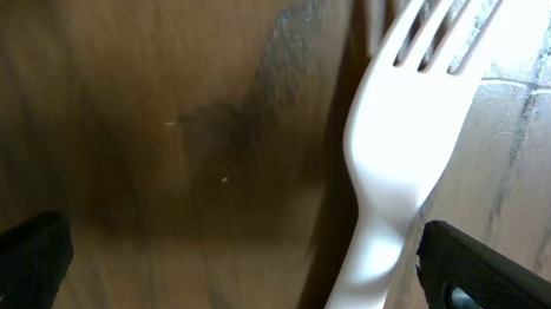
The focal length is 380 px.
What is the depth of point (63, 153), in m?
0.09
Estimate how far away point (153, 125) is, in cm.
9.0
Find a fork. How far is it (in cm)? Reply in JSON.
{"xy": [412, 102], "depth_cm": 8.3}
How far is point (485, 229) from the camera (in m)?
0.10
